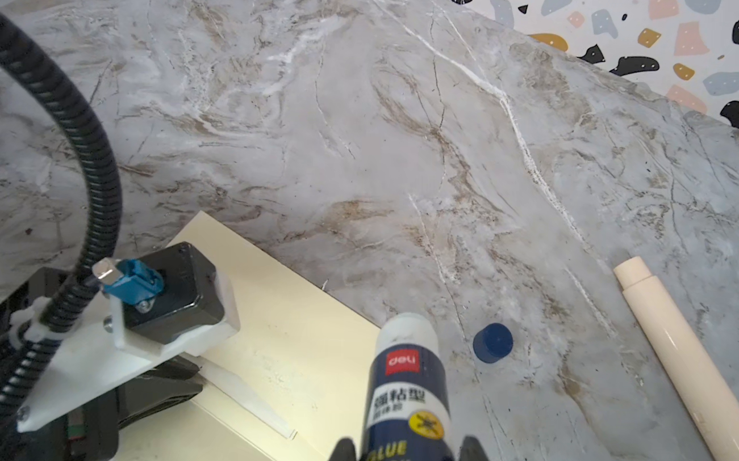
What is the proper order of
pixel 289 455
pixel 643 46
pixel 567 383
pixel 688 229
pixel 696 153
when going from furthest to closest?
1. pixel 643 46
2. pixel 696 153
3. pixel 688 229
4. pixel 567 383
5. pixel 289 455

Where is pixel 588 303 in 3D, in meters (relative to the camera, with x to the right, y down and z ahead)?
(0.197, 0.061, 0.324)

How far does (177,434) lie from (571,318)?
314mm

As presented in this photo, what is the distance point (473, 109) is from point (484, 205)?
114 millimetres

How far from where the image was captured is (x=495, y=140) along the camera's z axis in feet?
1.30

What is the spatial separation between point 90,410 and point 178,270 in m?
0.08

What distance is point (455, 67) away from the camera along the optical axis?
1.447 feet

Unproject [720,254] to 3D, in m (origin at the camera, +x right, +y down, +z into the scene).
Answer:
(0.356, 0.023, 0.352)

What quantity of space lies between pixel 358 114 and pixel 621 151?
29.3cm

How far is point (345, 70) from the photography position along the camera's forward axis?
0.43 m

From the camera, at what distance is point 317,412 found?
0.907 feet

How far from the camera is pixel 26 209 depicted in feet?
1.10

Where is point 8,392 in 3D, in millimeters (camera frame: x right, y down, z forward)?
(-136, 58, 159)

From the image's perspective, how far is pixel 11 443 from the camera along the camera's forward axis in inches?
7.17

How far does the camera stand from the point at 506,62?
0.45 m

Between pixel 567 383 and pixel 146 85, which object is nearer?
pixel 567 383

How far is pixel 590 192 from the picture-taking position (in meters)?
0.38

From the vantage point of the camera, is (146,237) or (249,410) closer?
(249,410)

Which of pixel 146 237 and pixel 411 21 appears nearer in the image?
pixel 146 237

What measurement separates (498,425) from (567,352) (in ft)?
0.28

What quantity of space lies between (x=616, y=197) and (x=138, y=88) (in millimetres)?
487

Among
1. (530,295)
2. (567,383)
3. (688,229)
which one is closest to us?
(567,383)

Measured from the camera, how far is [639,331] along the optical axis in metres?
0.32
